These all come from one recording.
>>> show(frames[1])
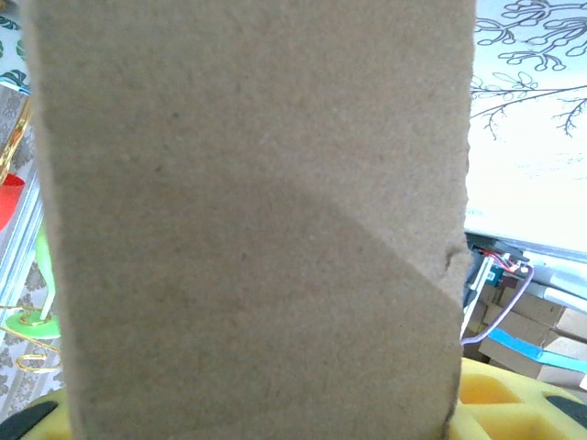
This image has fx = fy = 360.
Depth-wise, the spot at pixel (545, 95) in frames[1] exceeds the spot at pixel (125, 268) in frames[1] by 6.4 cm.
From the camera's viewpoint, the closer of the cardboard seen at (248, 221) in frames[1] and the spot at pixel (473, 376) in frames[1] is the cardboard seen at (248, 221) in frames[1].
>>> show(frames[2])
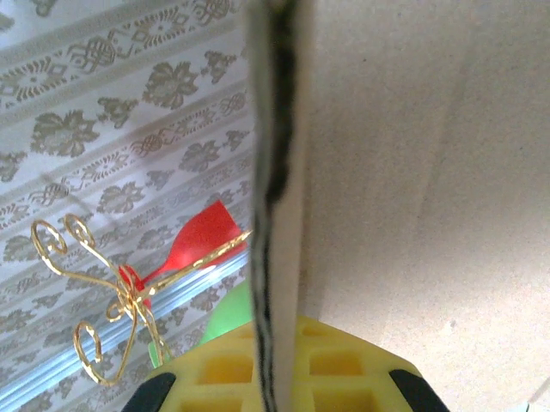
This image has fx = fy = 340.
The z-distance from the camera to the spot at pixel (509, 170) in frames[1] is 18.6 cm.
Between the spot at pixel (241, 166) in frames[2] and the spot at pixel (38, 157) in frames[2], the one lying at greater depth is the spot at pixel (241, 166) in frames[2].
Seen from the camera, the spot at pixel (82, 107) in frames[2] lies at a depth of 36.9 cm.
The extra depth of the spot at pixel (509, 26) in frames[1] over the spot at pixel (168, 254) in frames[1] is 4.0 cm.
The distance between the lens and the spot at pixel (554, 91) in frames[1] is 10.4 cm.
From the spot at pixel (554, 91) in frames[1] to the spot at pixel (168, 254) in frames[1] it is 11.7 cm.
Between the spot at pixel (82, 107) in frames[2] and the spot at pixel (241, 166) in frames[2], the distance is 28.7 cm.
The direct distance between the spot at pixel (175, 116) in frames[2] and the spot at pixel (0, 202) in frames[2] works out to 23.3 cm.
